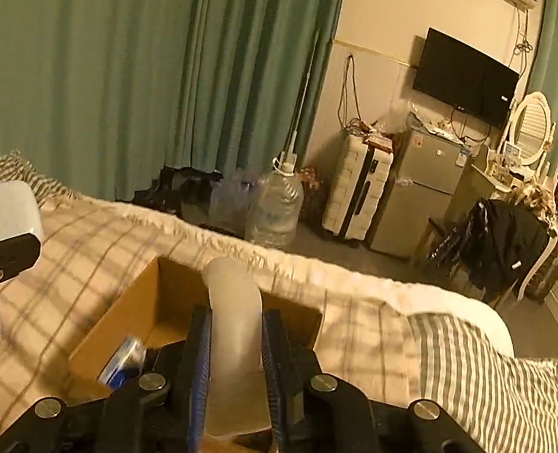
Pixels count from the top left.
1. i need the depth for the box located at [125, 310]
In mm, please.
About 360mm from the camera.
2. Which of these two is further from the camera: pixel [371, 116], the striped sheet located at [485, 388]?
It's pixel [371, 116].
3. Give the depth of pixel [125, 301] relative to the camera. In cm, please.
About 35.5cm from the camera.
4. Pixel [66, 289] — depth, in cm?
Estimated at 39.2cm.
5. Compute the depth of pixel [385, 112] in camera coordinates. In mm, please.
Close to 2075mm.
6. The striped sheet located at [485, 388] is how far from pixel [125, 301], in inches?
Around 19.4in.
